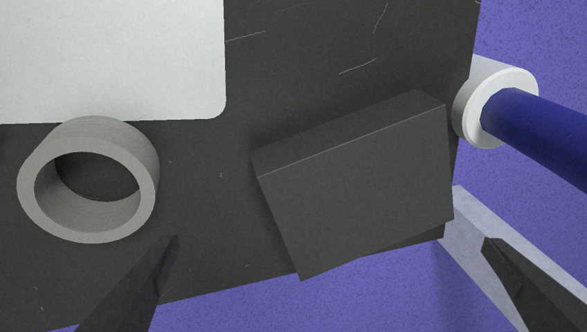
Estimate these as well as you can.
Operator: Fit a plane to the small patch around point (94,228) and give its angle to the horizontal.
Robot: 90 degrees
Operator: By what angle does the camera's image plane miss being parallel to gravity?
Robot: 59 degrees
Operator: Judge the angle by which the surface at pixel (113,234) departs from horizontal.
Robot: 1 degree
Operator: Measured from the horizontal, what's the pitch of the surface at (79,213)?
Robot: 90 degrees
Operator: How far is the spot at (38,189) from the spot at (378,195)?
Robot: 293mm
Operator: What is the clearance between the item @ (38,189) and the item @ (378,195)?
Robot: 85mm
